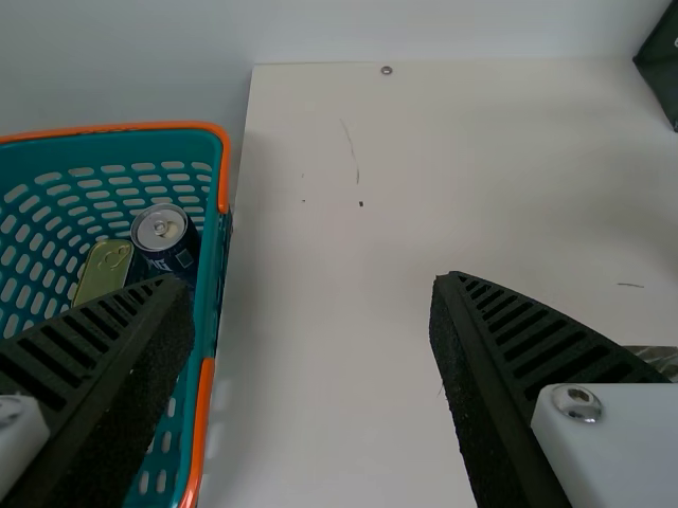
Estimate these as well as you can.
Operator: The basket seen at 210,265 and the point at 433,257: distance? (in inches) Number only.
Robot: 7.9
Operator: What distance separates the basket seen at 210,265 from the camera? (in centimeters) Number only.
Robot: 31.6
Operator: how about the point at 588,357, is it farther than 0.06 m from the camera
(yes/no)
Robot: Yes
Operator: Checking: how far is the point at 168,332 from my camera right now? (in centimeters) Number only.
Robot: 10.0
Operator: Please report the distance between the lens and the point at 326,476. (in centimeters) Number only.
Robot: 30.0
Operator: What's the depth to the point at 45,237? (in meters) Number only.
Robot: 0.473
